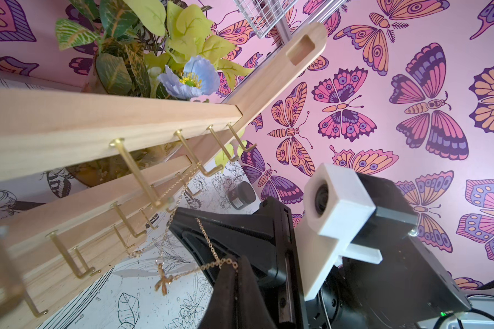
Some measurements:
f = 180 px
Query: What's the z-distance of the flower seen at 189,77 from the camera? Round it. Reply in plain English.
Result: Roughly 0.21m.
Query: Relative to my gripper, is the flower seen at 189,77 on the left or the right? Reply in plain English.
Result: My answer: left.
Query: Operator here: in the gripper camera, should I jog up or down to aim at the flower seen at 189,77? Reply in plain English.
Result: Should be up.
